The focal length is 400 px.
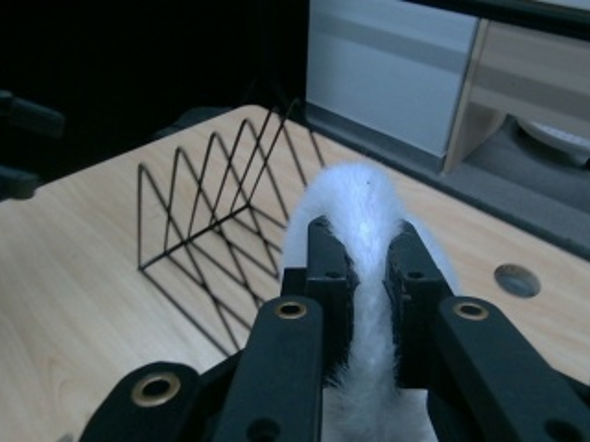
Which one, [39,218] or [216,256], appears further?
[39,218]

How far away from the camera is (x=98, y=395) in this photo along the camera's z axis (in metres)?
0.35

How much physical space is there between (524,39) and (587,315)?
110.4 centimetres

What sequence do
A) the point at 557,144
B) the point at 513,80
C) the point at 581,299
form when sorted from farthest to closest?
the point at 557,144
the point at 513,80
the point at 581,299

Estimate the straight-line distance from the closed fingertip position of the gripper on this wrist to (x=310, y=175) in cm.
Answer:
47.4

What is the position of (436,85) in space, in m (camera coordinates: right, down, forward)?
(0.517, -0.495, 1.426)

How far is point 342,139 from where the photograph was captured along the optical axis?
181.7 cm

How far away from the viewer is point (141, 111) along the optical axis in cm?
164.1

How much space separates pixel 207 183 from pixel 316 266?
1.664 ft

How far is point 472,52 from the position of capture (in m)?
1.29

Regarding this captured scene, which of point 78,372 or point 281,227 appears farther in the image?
point 281,227

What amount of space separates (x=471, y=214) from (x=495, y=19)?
2.210ft

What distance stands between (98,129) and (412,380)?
1708mm

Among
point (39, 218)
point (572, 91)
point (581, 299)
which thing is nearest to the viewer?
point (581, 299)

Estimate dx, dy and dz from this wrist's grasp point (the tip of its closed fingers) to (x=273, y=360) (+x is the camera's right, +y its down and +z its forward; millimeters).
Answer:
(-20, 13, -54)

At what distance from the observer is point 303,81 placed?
157.8 centimetres

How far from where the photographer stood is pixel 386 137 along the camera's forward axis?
1.70 meters

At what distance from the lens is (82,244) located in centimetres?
48.6

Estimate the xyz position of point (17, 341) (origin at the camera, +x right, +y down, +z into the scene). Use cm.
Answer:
(-25.5, 11.2, 38.7)

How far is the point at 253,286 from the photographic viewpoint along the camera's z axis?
42.9 centimetres

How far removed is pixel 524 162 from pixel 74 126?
5.823 feet

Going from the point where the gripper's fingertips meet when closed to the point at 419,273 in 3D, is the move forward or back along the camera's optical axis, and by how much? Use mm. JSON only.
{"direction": "back", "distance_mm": 32}

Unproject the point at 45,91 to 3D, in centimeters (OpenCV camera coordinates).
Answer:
(-81.3, -42.6, 136.4)

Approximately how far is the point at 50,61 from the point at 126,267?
1194 mm

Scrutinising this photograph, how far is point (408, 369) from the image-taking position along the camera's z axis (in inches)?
3.17

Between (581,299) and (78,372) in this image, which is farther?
(581,299)

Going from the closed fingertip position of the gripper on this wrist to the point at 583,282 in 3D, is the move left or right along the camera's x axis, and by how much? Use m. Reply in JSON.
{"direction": "right", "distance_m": 0.300}
